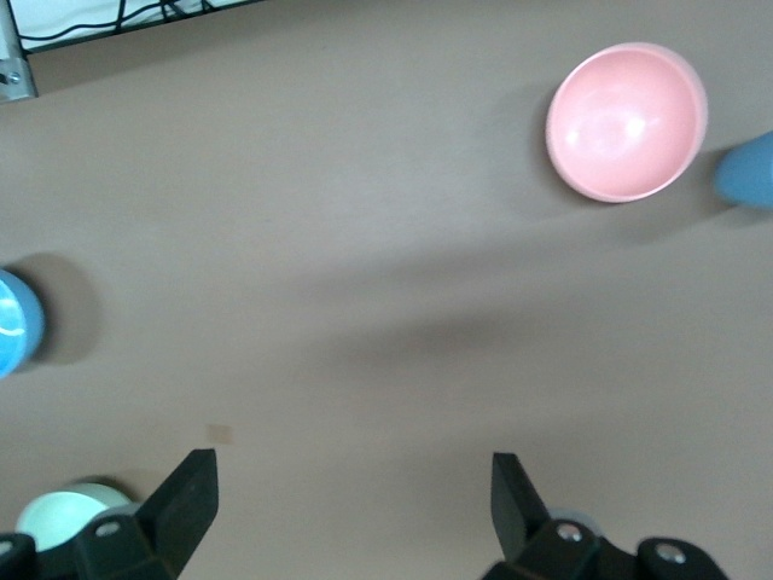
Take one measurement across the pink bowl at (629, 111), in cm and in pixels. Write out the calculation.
Real span ≈ 13.5 cm
Opposite edges: (574, 70), (679, 175)
Apparent span = √((679 - 574)² + (175 - 70)²) = 148 px
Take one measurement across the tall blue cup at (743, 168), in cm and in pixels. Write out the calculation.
Real span ≈ 5.6 cm
Opposite edges: (743, 144), (743, 204)
Apparent span = 204 - 144 = 60 px
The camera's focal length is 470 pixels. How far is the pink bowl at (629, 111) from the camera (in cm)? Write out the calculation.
Depth = focal length × real span / apparent span = 470 × 13.5 / 148 = 42.9 cm
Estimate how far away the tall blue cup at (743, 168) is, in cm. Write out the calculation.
Depth = focal length × real span / apparent span = 470 × 5.6 / 60 = 43.9 cm
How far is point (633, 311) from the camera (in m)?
0.495
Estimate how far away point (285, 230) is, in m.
0.513
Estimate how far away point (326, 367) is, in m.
0.532
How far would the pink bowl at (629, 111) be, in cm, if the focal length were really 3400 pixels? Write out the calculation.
Depth = focal length × real span / apparent span = 3400 × 13.5 / 148 = 310.1 cm
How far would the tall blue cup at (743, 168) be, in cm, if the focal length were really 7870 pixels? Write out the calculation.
Depth = focal length × real span / apparent span = 7870 × 5.6 / 60 = 734.5 cm
